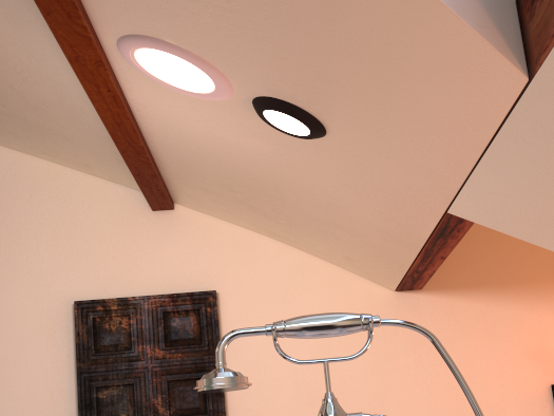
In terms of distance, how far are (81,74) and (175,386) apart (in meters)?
1.76

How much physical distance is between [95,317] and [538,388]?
6.83 ft

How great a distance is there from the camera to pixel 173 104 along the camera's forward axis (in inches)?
124

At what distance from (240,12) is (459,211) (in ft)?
3.25

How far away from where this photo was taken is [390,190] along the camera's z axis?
3026 millimetres

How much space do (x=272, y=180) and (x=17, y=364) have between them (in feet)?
5.37

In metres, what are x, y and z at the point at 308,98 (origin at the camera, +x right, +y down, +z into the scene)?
(0.09, -0.30, 2.61)

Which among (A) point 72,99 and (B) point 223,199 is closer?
(A) point 72,99

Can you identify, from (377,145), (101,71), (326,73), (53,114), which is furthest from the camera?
(53,114)

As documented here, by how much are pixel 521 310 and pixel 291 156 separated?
1.78m

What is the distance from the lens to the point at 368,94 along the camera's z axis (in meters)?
2.40

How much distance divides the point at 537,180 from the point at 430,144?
365mm

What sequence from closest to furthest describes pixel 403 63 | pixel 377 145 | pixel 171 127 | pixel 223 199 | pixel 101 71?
1. pixel 403 63
2. pixel 377 145
3. pixel 101 71
4. pixel 171 127
5. pixel 223 199

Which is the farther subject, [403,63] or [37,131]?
[37,131]

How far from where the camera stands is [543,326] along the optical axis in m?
4.36

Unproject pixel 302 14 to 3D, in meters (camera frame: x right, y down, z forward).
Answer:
(0.06, -0.44, 2.15)

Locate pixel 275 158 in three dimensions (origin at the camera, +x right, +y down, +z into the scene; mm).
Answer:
(-2, -169, 3267)

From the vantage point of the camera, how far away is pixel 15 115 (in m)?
4.03

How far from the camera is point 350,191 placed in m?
3.24

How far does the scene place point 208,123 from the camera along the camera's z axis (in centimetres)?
319

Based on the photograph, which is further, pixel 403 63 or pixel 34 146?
pixel 34 146

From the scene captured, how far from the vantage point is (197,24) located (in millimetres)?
2460

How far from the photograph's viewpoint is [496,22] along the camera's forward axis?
75.6 inches
